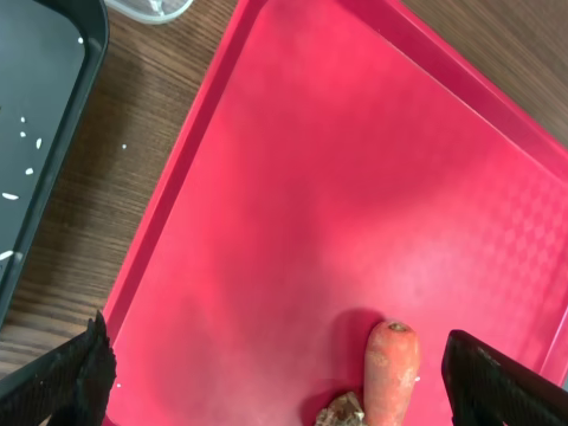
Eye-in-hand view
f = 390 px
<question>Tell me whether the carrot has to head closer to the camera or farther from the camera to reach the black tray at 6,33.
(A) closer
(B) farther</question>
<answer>A</answer>
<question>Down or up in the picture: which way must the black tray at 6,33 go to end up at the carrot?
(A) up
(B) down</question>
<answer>B</answer>
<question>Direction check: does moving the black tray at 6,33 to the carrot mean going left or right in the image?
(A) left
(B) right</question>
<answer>B</answer>
